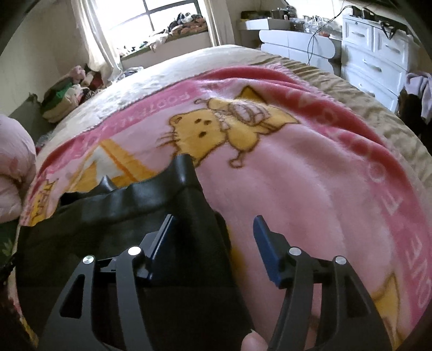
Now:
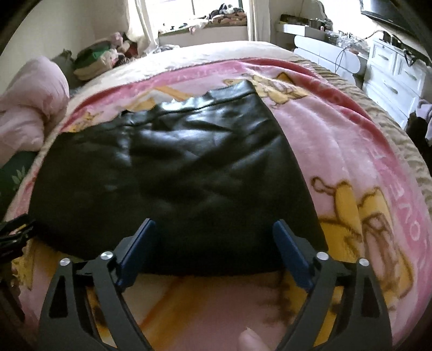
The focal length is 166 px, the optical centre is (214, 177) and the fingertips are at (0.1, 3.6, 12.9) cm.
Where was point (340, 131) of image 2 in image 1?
[343, 187]
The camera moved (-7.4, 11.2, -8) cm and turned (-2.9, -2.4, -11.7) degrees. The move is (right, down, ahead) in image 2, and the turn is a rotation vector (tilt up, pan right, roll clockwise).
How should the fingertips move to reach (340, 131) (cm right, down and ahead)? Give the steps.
In image 1: (343, 187)
Lens distortion: too large to triangulate
Depth by eye ≈ 21.6 cm
Right of the camera ≈ 21.6 cm
Down from the camera ≈ -8.0 cm
Offset = (right, down, depth) - fingertips = (21.6, -8.0, 21.6) - (0.1, 3.6, 12.9) = (21.5, -11.6, 8.7) cm
Is that point where the fingertips would close? no
